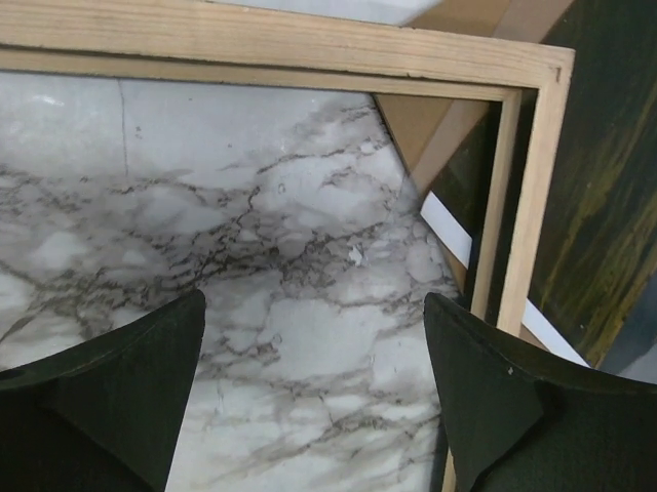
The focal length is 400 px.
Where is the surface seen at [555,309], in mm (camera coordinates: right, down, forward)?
(132, 34, 235)

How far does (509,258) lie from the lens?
0.612 ft

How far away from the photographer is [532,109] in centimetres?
17.0

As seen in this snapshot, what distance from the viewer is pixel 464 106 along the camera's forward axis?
17.2 centimetres

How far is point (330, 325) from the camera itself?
0.609 ft

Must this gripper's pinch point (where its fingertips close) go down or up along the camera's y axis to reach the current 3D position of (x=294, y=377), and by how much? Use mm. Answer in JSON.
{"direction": "down", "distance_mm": 40}

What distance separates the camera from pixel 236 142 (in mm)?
147

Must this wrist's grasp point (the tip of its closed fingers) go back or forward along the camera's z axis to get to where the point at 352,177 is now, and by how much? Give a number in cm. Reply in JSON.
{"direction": "forward", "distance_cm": 1.9}

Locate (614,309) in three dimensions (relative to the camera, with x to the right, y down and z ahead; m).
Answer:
(0.183, 0.038, 0.258)

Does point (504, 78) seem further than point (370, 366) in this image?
No

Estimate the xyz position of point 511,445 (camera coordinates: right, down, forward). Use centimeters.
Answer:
(3.5, 3.8, 7.8)

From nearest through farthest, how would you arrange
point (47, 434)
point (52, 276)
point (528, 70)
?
point (47, 434) < point (52, 276) < point (528, 70)

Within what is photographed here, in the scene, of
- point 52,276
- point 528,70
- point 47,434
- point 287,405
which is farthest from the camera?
point 287,405

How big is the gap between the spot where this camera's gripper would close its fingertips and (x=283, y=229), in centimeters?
3.4

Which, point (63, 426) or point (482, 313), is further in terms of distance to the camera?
point (482, 313)

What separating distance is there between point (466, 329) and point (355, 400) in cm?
11.6

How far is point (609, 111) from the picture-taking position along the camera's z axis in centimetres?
20.4

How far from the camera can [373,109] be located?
0.162 m

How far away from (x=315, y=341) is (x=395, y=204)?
72 mm

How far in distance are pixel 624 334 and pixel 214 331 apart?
10.68 inches

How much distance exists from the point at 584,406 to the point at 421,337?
0.156 m

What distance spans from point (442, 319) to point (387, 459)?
0.142m

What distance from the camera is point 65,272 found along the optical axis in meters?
0.138

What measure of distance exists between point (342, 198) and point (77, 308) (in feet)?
0.354

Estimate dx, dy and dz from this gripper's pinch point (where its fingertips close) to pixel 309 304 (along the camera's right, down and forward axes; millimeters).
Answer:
(-3, 5, 29)

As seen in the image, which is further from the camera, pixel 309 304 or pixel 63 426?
pixel 309 304

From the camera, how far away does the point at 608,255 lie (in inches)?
9.41
